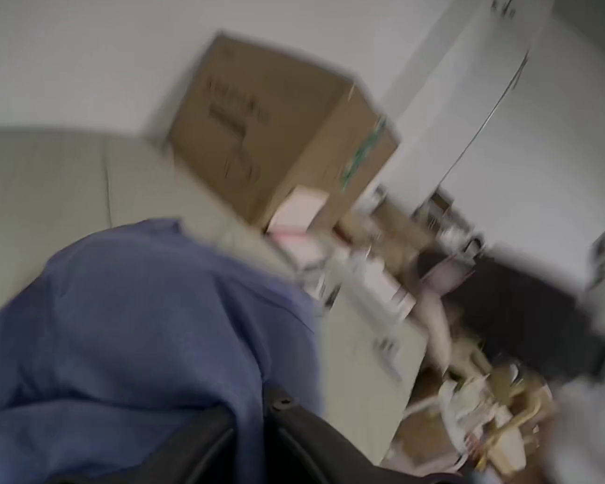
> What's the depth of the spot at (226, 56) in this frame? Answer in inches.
The camera is 28.4 inches from the spot at (226, 56).
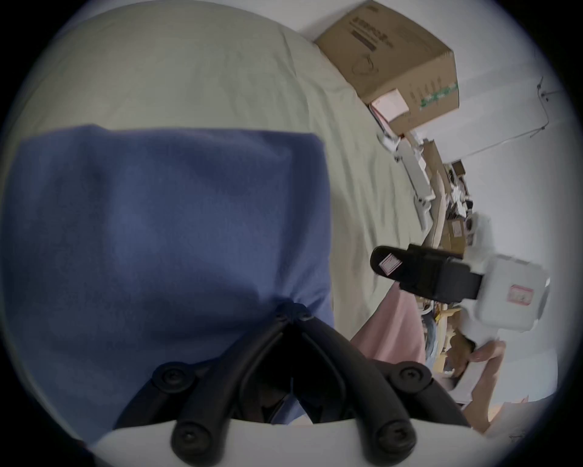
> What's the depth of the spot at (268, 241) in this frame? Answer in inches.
The camera is 5.0 inches from the spot at (268, 241).
